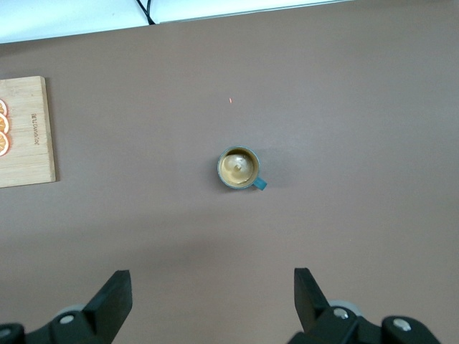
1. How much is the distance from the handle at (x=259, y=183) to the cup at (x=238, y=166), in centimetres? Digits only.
6.0
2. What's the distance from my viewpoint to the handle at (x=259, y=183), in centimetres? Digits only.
61.0
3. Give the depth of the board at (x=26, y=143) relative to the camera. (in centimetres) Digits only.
61.7
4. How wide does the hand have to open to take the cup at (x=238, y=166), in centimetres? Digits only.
9.0
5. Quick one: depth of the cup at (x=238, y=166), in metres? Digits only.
0.626
